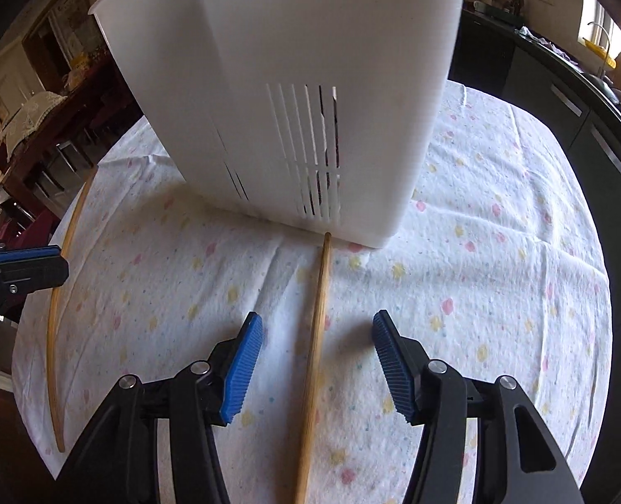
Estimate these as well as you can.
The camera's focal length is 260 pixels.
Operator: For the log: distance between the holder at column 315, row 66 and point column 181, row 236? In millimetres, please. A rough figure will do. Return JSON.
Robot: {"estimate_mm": 145}
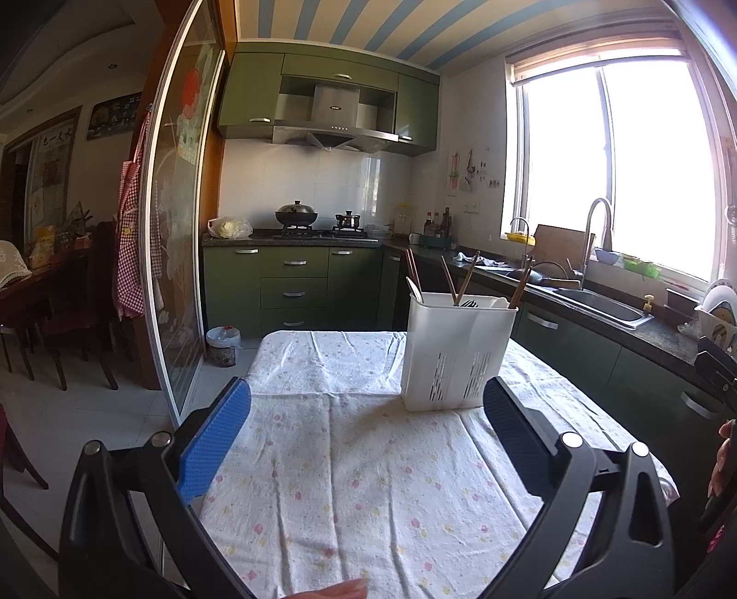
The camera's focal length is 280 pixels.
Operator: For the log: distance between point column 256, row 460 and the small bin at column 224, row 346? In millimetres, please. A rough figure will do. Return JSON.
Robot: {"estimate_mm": 1597}
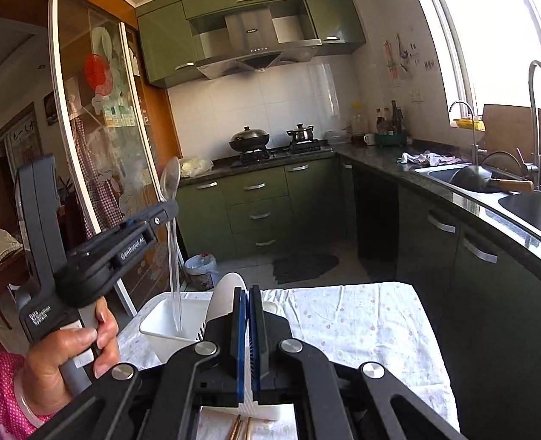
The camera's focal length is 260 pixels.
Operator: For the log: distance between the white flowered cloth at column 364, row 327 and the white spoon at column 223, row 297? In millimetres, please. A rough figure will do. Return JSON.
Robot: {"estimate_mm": 340}
